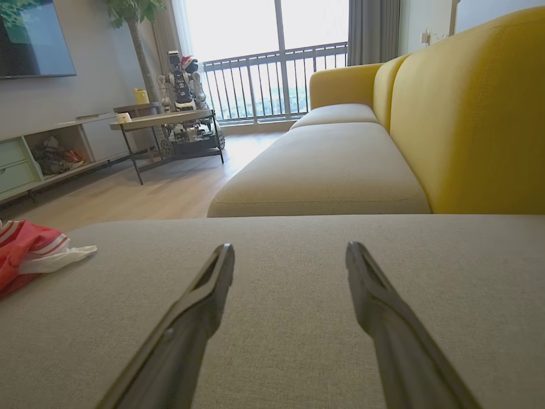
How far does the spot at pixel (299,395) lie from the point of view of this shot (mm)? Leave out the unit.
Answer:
195
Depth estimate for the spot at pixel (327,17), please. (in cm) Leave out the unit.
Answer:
352.0
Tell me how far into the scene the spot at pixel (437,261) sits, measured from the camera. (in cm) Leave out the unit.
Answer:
31.1
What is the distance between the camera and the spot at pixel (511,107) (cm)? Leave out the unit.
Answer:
47.4
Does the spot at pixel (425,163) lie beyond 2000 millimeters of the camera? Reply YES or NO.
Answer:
NO
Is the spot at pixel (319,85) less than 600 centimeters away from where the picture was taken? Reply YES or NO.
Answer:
YES
